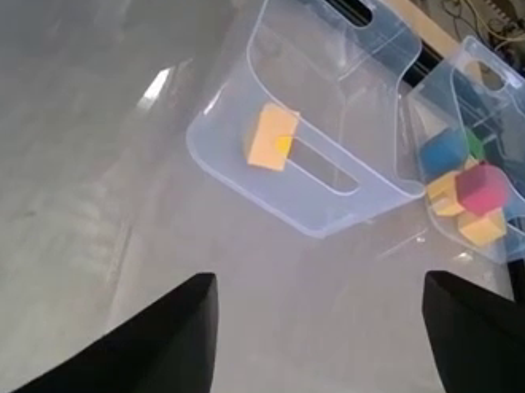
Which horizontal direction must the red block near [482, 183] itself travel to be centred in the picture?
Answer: left
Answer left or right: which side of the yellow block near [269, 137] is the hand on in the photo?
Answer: right
